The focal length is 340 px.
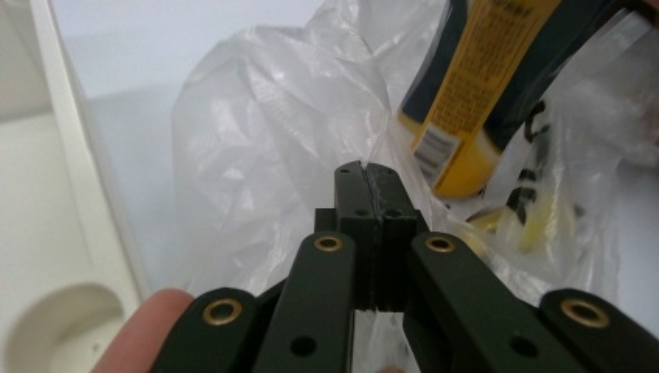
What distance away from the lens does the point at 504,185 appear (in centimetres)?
17.8

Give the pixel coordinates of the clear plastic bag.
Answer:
[272, 140]

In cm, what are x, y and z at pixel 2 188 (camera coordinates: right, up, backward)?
(-14.4, -0.1, -14.8)

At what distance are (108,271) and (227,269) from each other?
2.98 inches

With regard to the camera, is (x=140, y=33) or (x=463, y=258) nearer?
(x=463, y=258)

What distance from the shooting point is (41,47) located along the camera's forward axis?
0.285 feet

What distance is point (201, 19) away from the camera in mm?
260

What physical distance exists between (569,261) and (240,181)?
6.40 inches

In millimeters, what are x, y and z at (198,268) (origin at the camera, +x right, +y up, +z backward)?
(-51, -32, -131)

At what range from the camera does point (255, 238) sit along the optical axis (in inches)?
5.49

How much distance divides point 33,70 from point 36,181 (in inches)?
2.44

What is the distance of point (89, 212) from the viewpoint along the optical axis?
6.1 cm

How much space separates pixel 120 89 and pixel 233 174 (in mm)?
103

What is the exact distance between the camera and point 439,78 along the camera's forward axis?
14.1 centimetres

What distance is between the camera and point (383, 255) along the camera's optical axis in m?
0.082

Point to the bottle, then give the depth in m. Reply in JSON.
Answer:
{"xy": [474, 86], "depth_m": 0.131}

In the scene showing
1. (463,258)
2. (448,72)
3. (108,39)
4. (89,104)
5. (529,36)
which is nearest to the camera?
(463,258)

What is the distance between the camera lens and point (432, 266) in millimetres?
66

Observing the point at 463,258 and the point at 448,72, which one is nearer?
the point at 463,258
